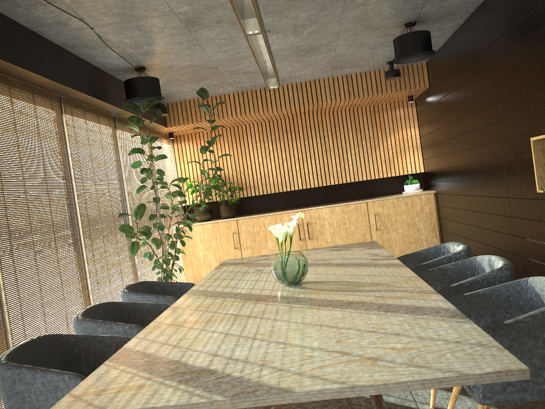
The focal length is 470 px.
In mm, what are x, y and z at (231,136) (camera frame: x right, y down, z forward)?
(-820, -1378, 9507)

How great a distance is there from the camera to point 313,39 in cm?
596

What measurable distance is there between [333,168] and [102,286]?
205 inches

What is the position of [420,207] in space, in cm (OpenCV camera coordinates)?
(271, 5, 867)

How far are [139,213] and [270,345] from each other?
4498mm

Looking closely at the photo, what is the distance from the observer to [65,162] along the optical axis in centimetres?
523

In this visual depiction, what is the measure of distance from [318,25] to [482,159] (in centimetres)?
272

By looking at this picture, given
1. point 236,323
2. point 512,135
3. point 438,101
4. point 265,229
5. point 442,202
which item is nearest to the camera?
point 236,323

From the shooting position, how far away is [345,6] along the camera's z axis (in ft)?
16.4

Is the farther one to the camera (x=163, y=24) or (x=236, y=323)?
(x=163, y=24)

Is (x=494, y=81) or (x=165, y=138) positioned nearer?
(x=494, y=81)

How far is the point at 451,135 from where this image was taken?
7.26 metres

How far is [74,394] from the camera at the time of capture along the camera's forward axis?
6.55 ft

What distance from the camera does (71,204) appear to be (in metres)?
5.24

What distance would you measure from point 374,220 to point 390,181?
48.3 inches

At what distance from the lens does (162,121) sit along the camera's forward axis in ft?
27.0

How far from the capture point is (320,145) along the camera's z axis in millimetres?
9371

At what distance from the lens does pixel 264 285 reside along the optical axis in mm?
3782

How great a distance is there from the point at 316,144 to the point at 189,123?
8.39 feet

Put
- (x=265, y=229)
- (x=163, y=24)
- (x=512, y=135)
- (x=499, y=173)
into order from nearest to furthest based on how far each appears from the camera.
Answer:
(x=163, y=24)
(x=512, y=135)
(x=499, y=173)
(x=265, y=229)

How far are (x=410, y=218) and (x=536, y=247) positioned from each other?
148 inches

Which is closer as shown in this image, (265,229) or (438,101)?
(438,101)

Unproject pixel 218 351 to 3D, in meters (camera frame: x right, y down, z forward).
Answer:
(-0.26, 0.72, 2.30)
